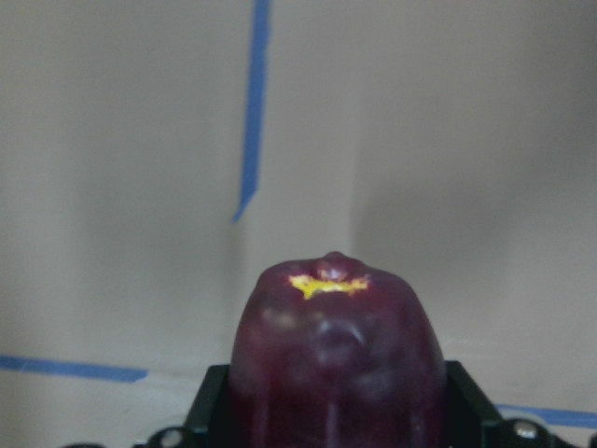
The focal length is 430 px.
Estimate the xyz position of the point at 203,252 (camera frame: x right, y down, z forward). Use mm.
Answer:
(-58, 16, 263)

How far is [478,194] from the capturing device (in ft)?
0.80

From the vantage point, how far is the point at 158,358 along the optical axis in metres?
0.28

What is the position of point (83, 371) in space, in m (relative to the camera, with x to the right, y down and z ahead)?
(-0.143, 0.096, 0.285)

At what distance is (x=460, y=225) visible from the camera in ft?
0.81

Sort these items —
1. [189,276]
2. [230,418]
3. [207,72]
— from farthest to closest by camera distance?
1. [189,276]
2. [207,72]
3. [230,418]

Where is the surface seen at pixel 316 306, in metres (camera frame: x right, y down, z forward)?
(0.007, 0.032, 0.171)

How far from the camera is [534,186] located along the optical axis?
0.24 m

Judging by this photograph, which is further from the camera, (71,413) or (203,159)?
(71,413)

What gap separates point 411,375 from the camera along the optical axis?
0.16 m

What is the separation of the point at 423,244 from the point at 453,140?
0.198ft

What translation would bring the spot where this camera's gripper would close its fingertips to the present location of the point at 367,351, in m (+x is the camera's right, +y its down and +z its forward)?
(0.013, -0.010, 0.003)

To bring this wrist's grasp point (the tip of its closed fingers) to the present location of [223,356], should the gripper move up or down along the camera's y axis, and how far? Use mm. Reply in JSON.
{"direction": "down", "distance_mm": 25}

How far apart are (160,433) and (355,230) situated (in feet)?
0.55

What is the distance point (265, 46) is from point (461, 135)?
11.9 cm

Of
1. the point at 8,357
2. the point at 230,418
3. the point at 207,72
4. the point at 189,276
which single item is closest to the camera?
the point at 230,418

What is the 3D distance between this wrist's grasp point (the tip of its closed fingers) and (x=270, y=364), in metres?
0.02

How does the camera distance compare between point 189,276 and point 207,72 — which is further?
point 189,276

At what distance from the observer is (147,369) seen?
11.03 inches

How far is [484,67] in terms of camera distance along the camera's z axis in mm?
232

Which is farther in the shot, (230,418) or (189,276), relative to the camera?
(189,276)

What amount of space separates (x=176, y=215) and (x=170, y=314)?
0.208 ft

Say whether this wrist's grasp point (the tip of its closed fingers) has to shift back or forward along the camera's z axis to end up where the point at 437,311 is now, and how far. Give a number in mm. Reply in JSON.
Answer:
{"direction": "forward", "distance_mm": 96}

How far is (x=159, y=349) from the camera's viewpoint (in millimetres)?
277

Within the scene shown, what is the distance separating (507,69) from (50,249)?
11.36 inches

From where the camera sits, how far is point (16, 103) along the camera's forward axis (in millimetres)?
258

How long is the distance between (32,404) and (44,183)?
15.3 centimetres
